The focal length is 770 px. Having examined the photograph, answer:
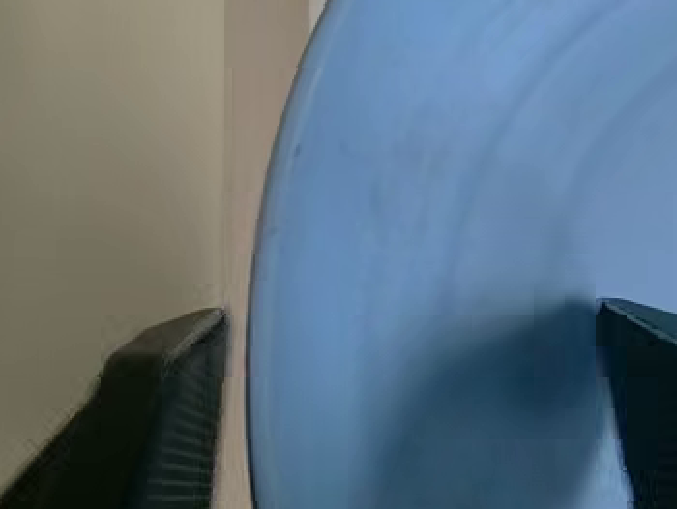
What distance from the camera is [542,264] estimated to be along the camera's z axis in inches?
4.25

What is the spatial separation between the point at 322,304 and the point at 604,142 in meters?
0.054

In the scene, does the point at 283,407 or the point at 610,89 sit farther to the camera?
the point at 610,89

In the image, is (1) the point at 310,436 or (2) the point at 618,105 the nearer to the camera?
(1) the point at 310,436

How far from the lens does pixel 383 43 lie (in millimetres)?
97

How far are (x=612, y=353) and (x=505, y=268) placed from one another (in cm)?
2.0

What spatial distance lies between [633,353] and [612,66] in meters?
0.051

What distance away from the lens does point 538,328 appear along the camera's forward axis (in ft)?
0.346

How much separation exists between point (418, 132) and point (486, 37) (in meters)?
0.019

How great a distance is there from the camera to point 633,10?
4.68 inches

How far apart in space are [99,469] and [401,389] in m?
0.041

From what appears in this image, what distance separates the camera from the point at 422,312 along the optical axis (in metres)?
0.099

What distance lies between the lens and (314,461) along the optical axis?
0.084 metres

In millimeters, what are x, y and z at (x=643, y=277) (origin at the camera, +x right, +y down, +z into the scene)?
(44, 3, 111)

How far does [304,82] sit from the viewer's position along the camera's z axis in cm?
9.0

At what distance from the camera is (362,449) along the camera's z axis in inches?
3.53

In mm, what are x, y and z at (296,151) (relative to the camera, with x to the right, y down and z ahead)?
(-5, -12, 88)

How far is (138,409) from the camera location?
0.071m

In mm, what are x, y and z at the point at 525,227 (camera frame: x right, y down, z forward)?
(26, -4, 108)

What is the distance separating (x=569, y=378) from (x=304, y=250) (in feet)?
0.142

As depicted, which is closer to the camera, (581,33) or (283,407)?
(283,407)
